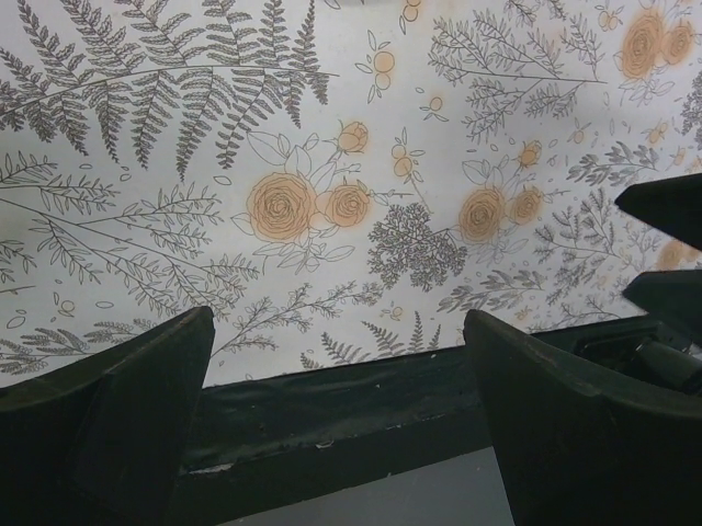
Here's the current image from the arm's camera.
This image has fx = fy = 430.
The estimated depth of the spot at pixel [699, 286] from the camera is 14.8 centimeters.
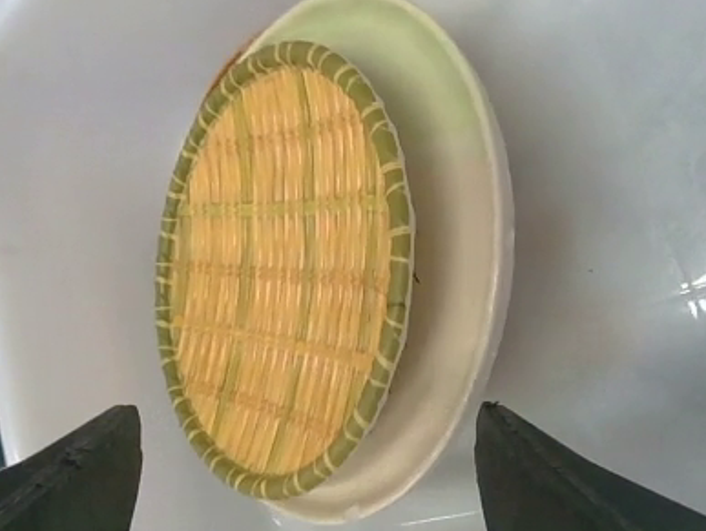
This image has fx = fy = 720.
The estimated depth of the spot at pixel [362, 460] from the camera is 26.2 centimeters.
